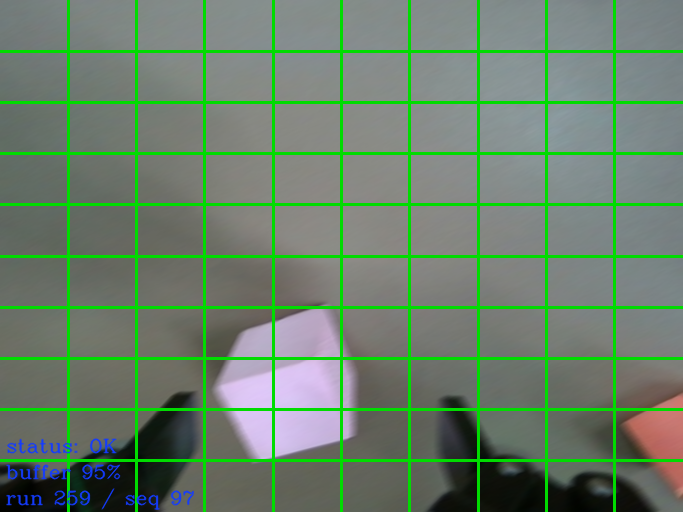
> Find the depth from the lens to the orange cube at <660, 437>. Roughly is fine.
Roughly 30 centimeters
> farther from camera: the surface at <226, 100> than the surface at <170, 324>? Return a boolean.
False
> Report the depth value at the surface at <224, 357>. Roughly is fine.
Roughly 30 centimeters
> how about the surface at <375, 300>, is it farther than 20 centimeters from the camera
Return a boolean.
True
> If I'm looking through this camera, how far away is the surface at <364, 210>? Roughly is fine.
Roughly 26 centimeters
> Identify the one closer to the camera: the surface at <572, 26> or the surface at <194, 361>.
The surface at <572, 26>
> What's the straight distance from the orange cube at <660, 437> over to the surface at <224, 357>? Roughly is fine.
Roughly 32 centimeters
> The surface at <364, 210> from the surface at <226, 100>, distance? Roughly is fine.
Roughly 10 centimeters
